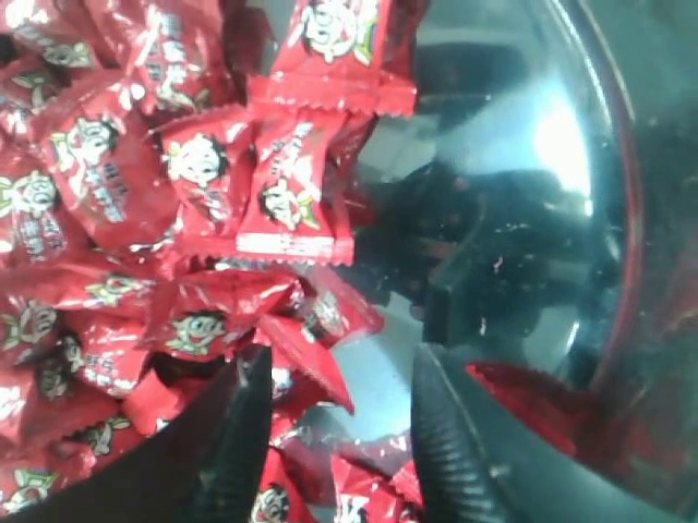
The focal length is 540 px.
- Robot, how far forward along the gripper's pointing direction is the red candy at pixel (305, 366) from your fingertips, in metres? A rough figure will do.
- 0.01 metres
